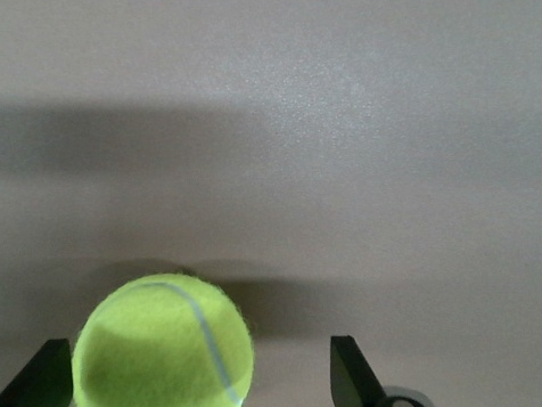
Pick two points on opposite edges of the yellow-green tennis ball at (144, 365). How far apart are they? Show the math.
True size ≈ 6.5 cm
Opposite edges: (73, 365), (253, 365)
Size in pixels = 253 − 73 = 180 px
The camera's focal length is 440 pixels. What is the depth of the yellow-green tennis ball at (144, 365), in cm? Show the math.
Depth = focal length × true size ÷ size in pixels = 440 × 6.5 ÷ 180 = 15.9 cm
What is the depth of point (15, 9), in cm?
17.9
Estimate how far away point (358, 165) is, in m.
0.19
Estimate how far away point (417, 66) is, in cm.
19.0
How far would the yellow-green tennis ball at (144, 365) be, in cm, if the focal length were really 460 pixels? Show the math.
Depth = focal length × true size ÷ size in pixels = 460 × 6.5 ÷ 180 = 16.6 cm
